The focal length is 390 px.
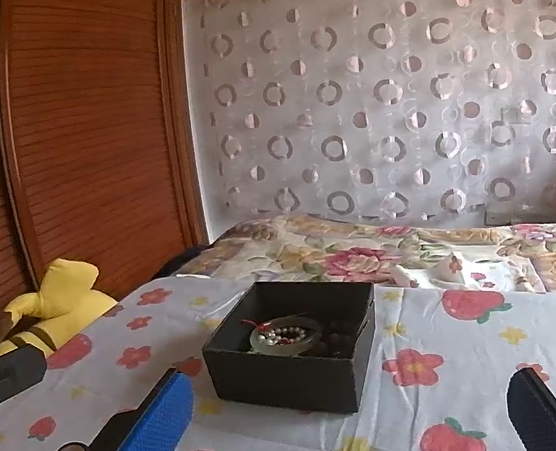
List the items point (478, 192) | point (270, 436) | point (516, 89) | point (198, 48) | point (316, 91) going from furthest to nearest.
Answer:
point (198, 48), point (316, 91), point (478, 192), point (516, 89), point (270, 436)

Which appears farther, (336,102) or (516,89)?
(336,102)

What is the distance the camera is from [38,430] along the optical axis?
0.297m

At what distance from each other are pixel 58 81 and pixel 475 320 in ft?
3.698

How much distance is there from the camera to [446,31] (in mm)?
1764

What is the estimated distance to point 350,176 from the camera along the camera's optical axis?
7.230 feet

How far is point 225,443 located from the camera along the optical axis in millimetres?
271

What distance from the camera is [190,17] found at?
2247 millimetres

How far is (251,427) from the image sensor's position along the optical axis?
0.285 m

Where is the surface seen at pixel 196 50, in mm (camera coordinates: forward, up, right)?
(2296, 1127, -562)

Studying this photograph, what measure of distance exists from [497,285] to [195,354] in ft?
2.860

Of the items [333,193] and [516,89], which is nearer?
[516,89]

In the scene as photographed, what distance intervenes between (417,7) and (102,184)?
5.821 ft

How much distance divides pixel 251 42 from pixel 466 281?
6.160 feet

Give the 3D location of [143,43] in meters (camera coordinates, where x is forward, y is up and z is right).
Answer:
(1.234, 0.655, -0.506)

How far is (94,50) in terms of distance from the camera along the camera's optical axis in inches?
40.55

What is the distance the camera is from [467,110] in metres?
1.856
